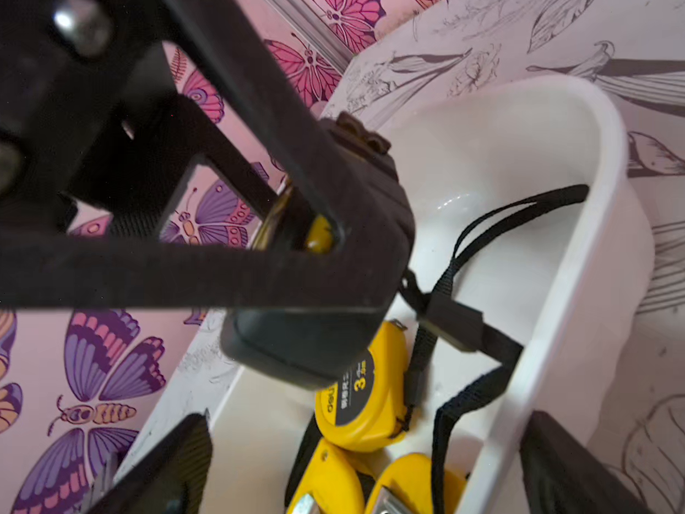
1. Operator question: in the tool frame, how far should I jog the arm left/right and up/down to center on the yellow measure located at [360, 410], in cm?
left 0.3 cm, down 7.2 cm
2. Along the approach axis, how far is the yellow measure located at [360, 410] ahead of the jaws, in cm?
6.4 cm
